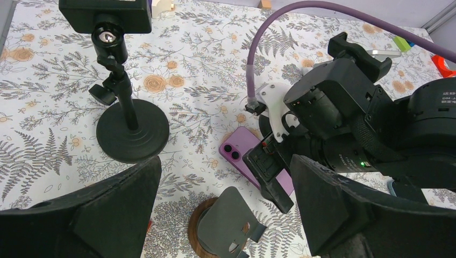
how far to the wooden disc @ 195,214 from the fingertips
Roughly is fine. 0.23 meters
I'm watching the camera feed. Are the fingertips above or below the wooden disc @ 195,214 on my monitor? Above
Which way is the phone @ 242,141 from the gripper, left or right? Right
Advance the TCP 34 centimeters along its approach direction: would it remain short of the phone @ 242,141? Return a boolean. False
